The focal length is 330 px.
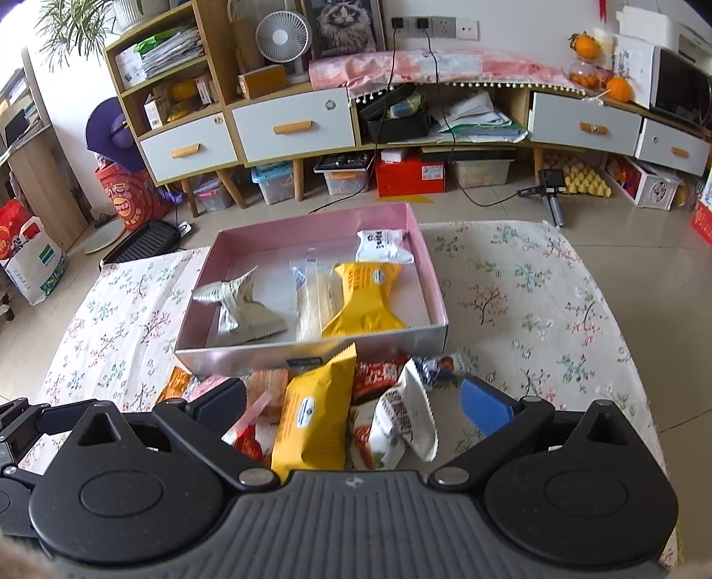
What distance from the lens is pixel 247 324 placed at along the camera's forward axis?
302 mm

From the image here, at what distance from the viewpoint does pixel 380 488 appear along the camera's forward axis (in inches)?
2.10

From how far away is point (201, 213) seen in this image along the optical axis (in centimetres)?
117.0

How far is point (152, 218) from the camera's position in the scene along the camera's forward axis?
1.188 meters

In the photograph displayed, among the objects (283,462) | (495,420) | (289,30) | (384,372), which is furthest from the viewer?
(289,30)

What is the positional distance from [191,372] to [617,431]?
326 millimetres

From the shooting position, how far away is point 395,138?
887 millimetres

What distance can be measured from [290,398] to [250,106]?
2.974 ft

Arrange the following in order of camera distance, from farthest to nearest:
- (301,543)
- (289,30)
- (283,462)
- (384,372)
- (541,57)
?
(541,57) → (289,30) → (384,372) → (283,462) → (301,543)

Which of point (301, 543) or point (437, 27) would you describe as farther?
point (437, 27)

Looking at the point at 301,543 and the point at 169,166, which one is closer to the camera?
the point at 301,543

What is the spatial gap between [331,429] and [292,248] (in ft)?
0.858

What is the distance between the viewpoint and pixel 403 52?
2.534ft

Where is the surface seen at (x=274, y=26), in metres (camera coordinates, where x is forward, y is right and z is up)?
(0.713, -0.235, 0.829)

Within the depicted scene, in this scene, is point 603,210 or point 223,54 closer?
point 223,54

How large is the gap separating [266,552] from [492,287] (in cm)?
34.0

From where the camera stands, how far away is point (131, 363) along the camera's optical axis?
331 millimetres

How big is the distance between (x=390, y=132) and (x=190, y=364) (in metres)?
0.851

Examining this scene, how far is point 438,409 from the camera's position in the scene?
0.830 ft

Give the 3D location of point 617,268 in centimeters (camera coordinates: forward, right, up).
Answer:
(72.0, 75.6, 9.7)

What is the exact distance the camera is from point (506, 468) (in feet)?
0.180

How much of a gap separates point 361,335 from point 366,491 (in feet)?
0.676

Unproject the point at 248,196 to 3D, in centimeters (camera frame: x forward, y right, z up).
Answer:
(114.7, -39.0, 39.6)
